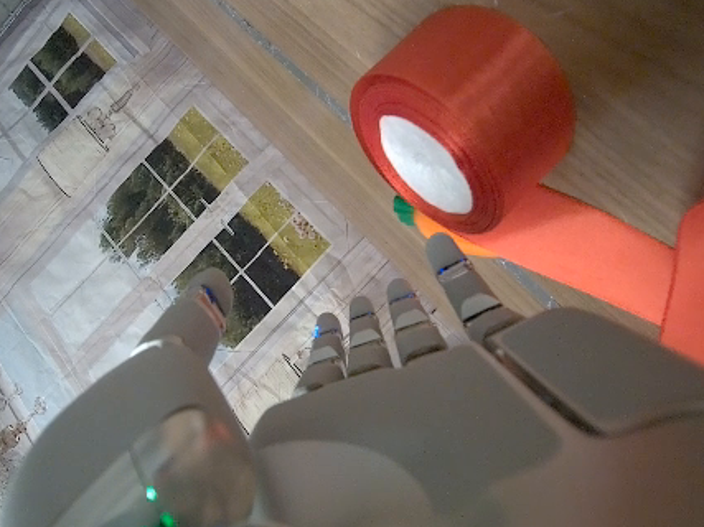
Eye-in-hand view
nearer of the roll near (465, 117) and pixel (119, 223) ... The roll near (465, 117)
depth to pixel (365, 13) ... 211 mm
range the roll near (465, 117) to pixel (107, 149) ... 677 mm
